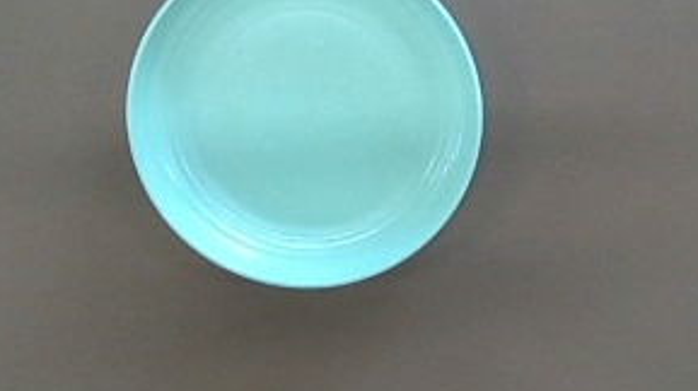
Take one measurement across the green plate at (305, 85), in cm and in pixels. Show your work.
Physical size ≈ 19.7 cm
Opposite edges: (126, 113), (481, 113)
Size in pixels = 481 − 126 = 355 px
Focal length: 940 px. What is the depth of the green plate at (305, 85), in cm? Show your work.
Distance from the camera = focal length × physical size ÷ size in pixels = 940 × 19.7 ÷ 355 = 52.2 cm
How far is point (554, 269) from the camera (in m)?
0.564
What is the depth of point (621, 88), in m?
0.541
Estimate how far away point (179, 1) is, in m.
0.507
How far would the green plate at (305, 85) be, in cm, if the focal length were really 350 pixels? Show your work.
Distance from the camera = focal length × physical size ÷ size in pixels = 350 × 19.7 ÷ 355 = 19.4 cm
